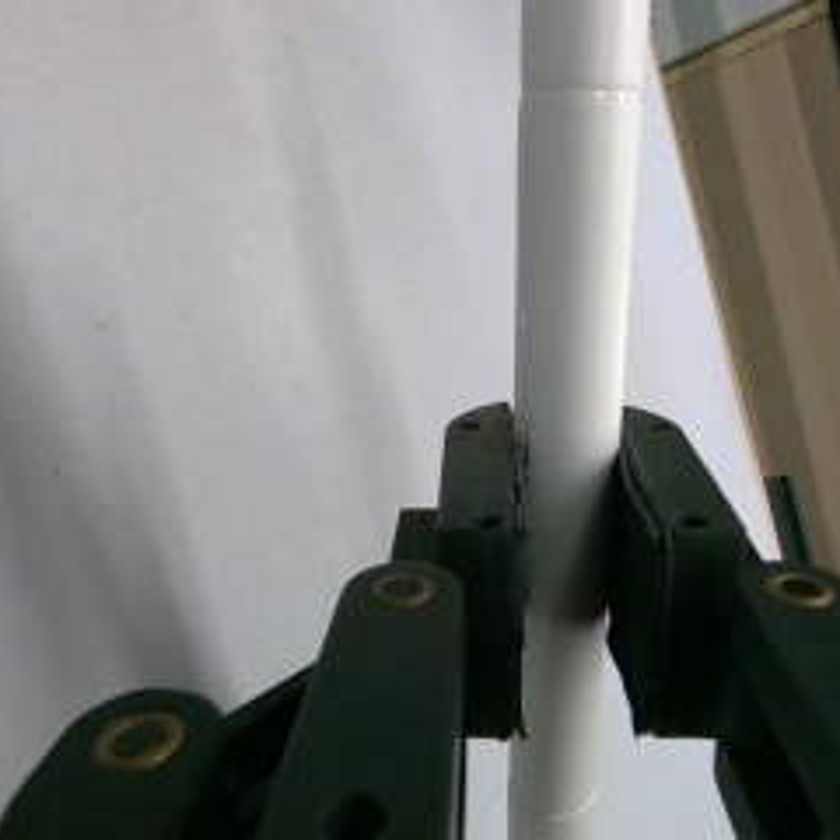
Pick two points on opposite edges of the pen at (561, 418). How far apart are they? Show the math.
True size ≈ 1.2 cm
Edge pixels: (516, 417), (621, 421)
Size in the image = sqrt((621 - 516)^2 + (421 - 417)^2) = 105 px
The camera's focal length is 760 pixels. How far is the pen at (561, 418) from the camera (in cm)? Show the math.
Depth = focal length * true size / size in the image = 760 * 1.2 / 105 = 8.7 cm
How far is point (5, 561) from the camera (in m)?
0.11
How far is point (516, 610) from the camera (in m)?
0.07
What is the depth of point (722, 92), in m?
1.39
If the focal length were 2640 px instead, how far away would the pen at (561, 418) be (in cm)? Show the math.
Depth = focal length * true size / size in the image = 2640 * 1.2 / 105 = 30.2 cm
